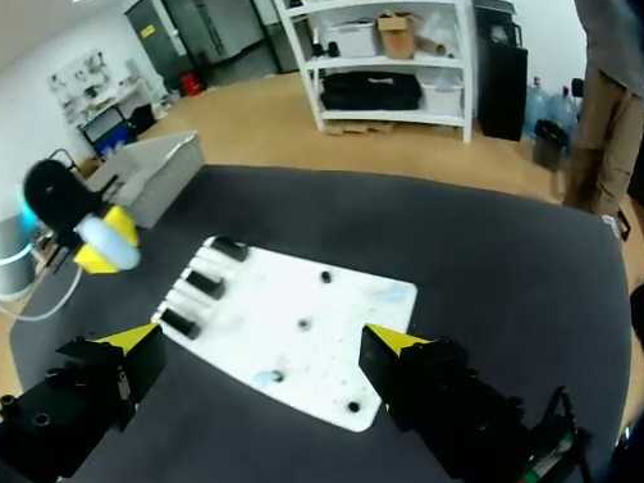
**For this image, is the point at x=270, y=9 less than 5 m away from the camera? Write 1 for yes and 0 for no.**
1

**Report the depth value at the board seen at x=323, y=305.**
0.29 m

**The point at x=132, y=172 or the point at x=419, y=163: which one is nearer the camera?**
The point at x=132, y=172

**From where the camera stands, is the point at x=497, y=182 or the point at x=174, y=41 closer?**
The point at x=497, y=182

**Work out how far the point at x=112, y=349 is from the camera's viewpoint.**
0.06 m

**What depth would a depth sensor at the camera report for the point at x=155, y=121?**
3.53 m

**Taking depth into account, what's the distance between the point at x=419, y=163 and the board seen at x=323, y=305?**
1.53 m

